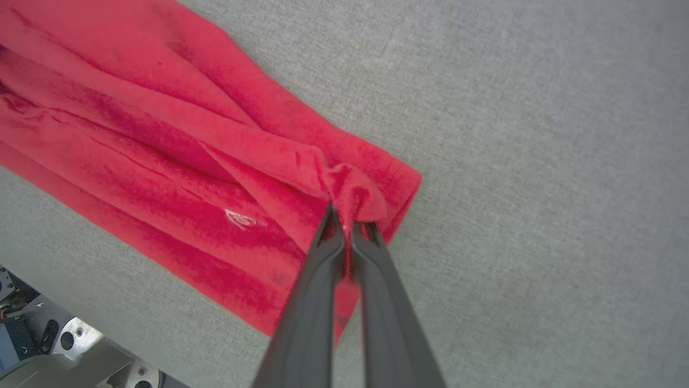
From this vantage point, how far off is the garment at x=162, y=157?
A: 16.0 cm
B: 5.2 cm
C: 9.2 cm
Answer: A
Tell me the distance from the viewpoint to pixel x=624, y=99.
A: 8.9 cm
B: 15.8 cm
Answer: B
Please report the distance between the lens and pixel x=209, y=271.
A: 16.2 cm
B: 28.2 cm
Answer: A
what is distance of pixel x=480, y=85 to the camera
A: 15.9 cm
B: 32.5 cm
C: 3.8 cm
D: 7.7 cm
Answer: A
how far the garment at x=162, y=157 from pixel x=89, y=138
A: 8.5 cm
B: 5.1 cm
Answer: B
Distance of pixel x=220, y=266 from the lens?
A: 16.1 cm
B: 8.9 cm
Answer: A
